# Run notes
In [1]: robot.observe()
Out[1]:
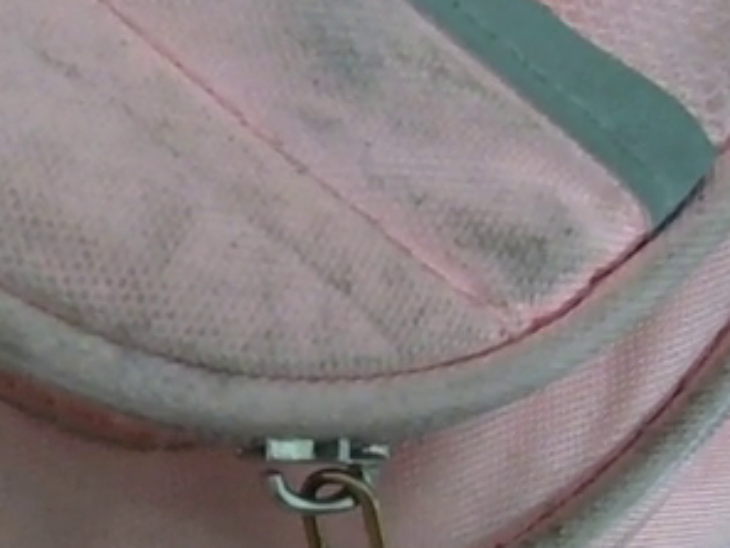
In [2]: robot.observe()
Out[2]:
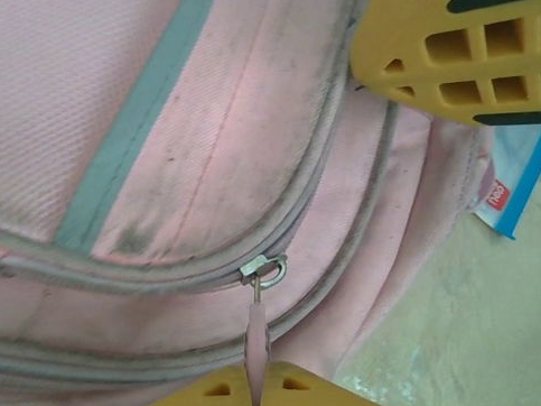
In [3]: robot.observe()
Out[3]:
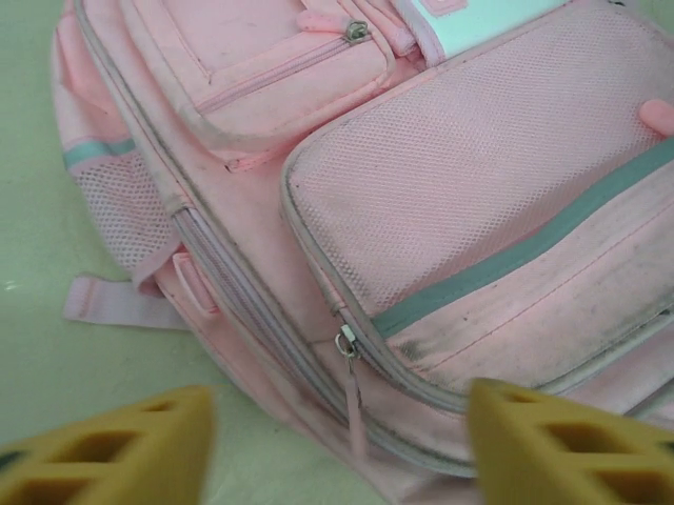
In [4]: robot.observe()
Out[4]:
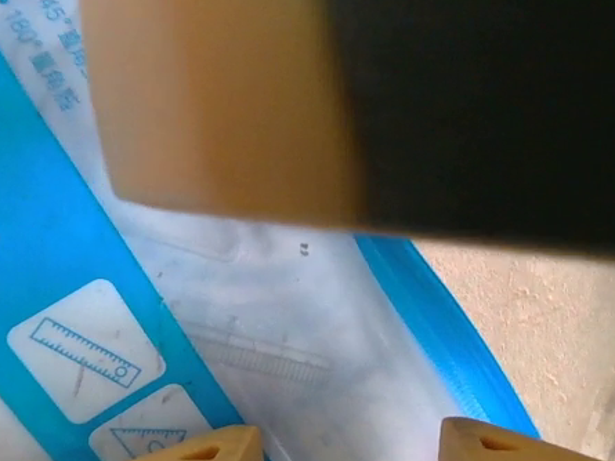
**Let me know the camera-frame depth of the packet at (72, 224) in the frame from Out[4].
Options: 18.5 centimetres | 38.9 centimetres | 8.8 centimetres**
8.8 centimetres

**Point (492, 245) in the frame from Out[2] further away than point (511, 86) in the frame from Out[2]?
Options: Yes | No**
Yes

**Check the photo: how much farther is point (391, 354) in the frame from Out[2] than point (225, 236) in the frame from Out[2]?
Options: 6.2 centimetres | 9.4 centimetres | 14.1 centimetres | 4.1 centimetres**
9.4 centimetres

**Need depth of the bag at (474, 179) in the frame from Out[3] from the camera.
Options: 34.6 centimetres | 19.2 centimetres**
19.2 centimetres

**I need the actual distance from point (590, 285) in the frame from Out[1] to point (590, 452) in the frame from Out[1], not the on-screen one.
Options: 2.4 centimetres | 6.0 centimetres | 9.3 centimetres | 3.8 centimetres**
2.4 centimetres

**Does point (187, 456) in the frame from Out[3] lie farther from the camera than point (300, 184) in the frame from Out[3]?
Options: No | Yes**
No

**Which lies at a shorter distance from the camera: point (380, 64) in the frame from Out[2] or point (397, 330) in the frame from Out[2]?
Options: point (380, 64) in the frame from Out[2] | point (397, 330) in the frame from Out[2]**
point (380, 64) in the frame from Out[2]

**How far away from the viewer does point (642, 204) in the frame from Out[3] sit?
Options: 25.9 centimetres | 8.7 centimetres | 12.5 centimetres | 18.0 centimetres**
18.0 centimetres

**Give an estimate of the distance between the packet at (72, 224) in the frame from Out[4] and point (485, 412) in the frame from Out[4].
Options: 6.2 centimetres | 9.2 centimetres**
9.2 centimetres

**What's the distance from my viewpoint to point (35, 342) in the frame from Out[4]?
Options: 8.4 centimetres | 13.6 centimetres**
8.4 centimetres

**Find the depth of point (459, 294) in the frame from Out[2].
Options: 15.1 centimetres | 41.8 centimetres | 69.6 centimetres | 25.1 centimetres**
25.1 centimetres

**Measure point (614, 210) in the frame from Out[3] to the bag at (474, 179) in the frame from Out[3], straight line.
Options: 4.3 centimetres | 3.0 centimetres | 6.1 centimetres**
6.1 centimetres

